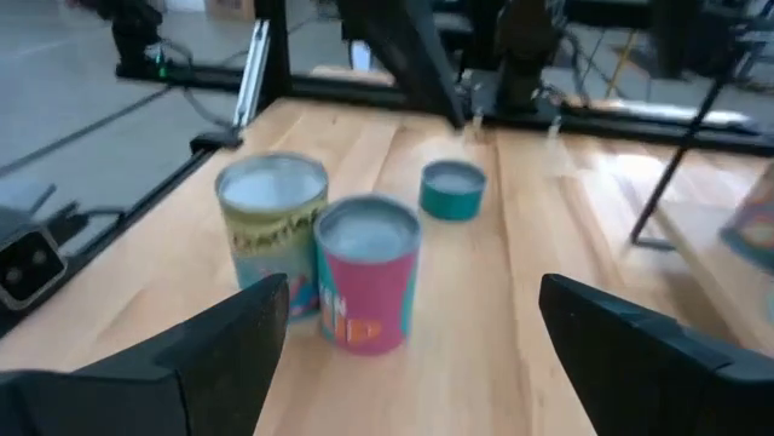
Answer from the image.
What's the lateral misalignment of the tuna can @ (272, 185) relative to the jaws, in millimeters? left 78
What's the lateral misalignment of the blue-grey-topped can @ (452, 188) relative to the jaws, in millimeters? right 56
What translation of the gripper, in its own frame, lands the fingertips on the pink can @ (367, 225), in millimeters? left 20 / down 29 / forward 123
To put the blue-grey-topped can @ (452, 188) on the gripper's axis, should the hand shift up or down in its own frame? down
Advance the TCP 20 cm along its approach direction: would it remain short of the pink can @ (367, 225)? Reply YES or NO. NO
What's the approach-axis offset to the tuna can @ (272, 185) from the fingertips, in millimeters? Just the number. 134
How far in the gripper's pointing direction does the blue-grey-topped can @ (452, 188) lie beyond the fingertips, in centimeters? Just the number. 26.7
